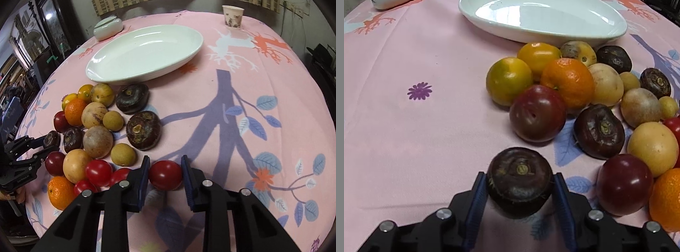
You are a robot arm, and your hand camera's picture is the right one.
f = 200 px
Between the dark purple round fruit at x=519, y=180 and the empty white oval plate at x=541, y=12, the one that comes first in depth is the dark purple round fruit.
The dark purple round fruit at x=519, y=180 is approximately 4 cm in width.
